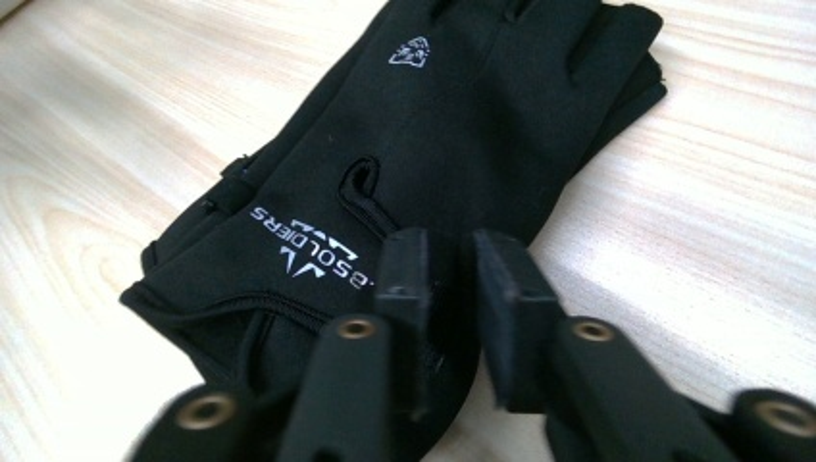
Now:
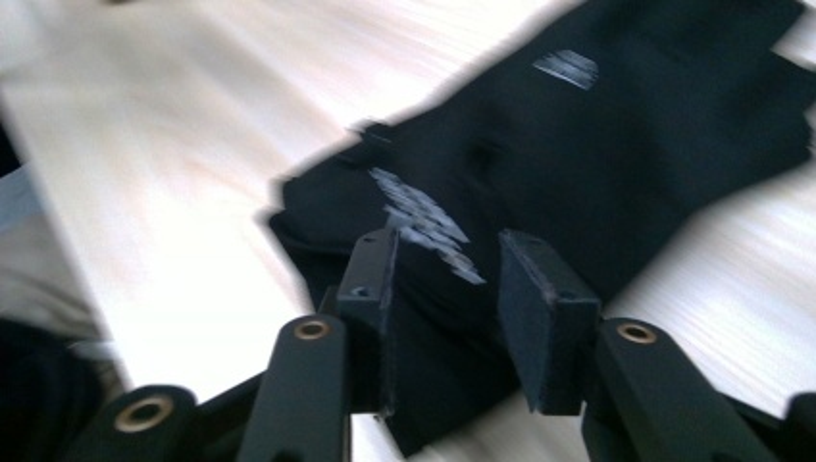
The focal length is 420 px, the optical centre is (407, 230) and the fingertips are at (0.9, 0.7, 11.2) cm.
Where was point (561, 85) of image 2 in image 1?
[406, 71]
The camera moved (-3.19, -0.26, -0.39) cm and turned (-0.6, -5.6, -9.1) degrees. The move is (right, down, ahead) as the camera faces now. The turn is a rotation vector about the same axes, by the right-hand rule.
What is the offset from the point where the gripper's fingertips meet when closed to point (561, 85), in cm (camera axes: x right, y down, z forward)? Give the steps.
Match in image 1: (406, 71)
Lens distortion: small
Corrected for the turn = (406, 71) rotated by (0.6, 5.6, 9.1) degrees = (473, 70)
Shift in x = 473 - 561 = -88 px
Pixels from centre = 473 - 407 = 66 px
Depth = (focal length * move right - pixels from centre * move ahead) / shift = (420 * (-3.19) - 66 * (-0.39)) / (-88) = (-1339.8 - (-25.74)) / (-88) = -1314.06 / (-88) = 14.9 cm
Right of the camera = (x - centre x) * depth / focal length = (561 - 407) * 14.9 / 420 = 5.5 cm
Down from the camera = (y - centre y) * depth / focal length = (85 - 230) * 14.9 / 420 = -5.1 cm
Offset = (right, down, depth) - fingertips = (5.5, -5.1, 14.9) - (0.9, 0.7, 11.2) = (4.6, -5.8, 3.7) cm
Is that point where the fingertips would close? no
